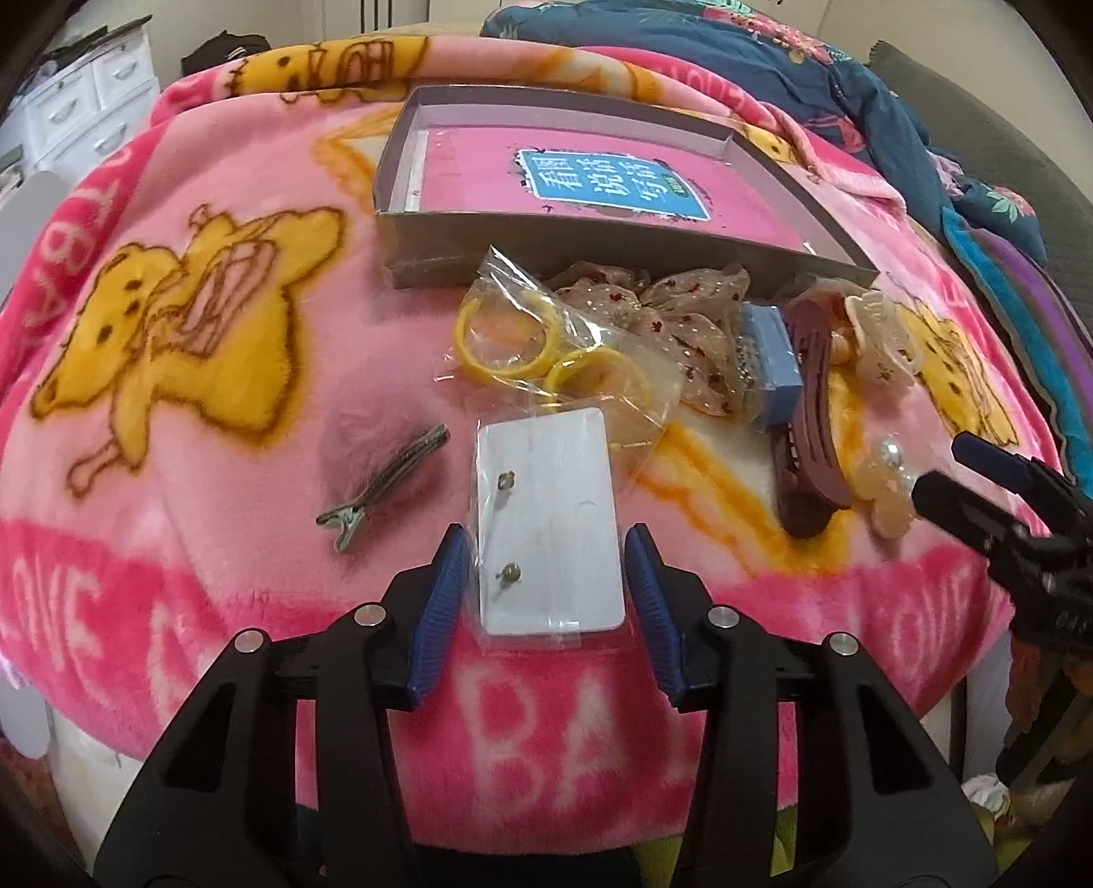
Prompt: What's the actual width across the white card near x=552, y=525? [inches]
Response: Around 1.5 inches, I'd say.

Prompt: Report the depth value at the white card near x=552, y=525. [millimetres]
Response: Looks like 111 millimetres.

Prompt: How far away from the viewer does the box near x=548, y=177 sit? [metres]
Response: 0.234 metres, roughly.

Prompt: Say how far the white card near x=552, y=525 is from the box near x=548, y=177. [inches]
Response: That's roughly 8.9 inches.

